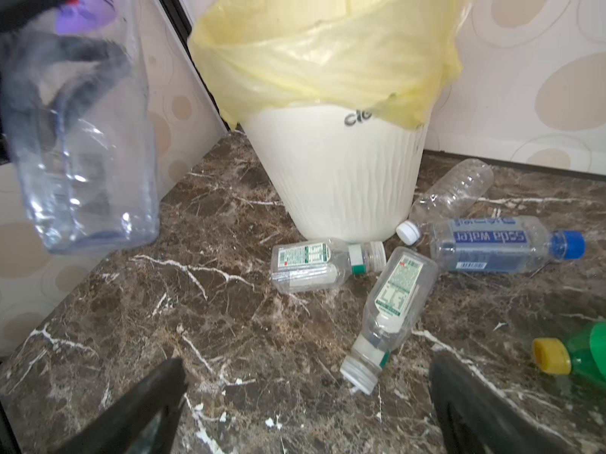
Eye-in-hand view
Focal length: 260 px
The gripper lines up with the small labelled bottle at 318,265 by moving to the right.
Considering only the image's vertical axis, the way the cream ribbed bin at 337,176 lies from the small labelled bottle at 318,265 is up.
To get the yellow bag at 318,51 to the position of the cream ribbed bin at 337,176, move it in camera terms 3 cm right, 7 cm down and 10 cm forward.
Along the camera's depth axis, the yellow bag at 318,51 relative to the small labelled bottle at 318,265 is closer.
